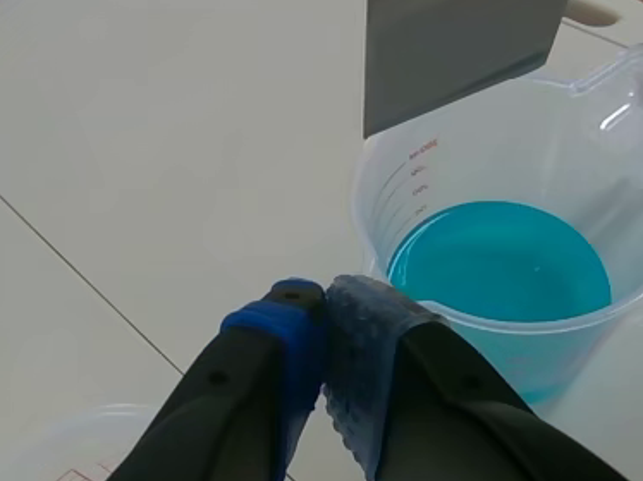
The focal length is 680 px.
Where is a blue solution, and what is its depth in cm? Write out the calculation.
Location: (496, 261)
Endpoints: (391, 261), (600, 261)
Size in the image = 600 − 391 = 209 px
True size ≈ 7.4 cm
Depth = focal length × true size / size in the image = 680 × 7.4 / 209 = 24.1 cm
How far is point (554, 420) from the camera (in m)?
0.246
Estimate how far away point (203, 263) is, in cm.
31.3
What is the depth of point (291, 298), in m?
0.119
